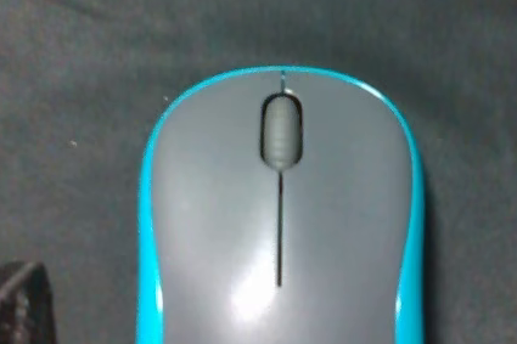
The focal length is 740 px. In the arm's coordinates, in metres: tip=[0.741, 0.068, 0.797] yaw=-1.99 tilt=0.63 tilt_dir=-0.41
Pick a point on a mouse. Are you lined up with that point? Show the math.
Mouse: at (282, 195)
Going straight down, the gripper lands at: (323, 304)
Gap right in the picture ≈ -0.007 m
Gap up in the picture ≈ 0.020 m
Picture right, in the arm's axes = (cos(yaw), sin(yaw)) = (cos(-1.99), sin(-1.99)) = (-0.407, -0.913)
Picture up, in the arm's axes = (-sin(yaw), cos(yaw)) = (0.913, -0.407)
Move = gap right * picture right + gap up * picture up = -0.007 * (-0.407, -0.913) + 0.020 * (0.913, -0.407) = (0.021, -0.002) m
New position = tip + move = (0.741, 0.068) + (0.021, -0.002) = (0.762, 0.066) m
Distance to move = sqrt(0.021^2 + (-0.002)^2) = 0.021 m
Lined up (within 0.02 m)? 0.021 >= 0.02, so no
